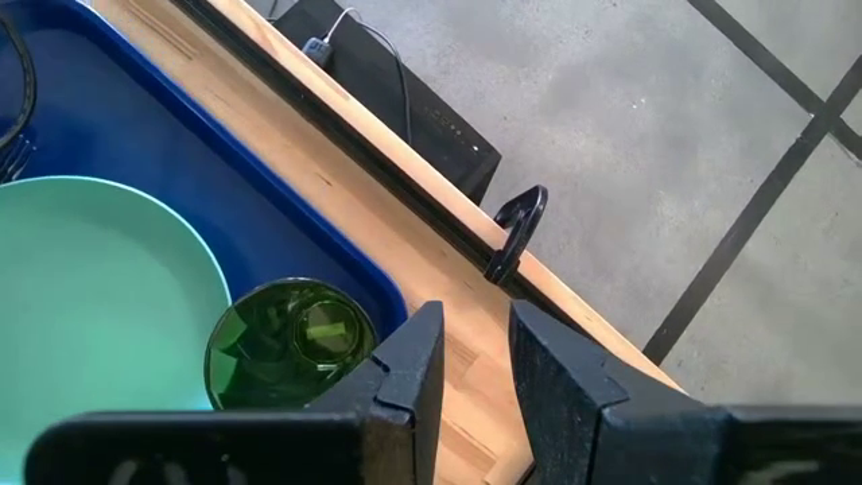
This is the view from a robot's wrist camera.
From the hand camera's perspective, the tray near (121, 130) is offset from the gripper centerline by 0.6 inches up.
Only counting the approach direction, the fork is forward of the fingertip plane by 10.3 inches.
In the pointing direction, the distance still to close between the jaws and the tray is 11.4 inches.
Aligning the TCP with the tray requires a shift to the left.
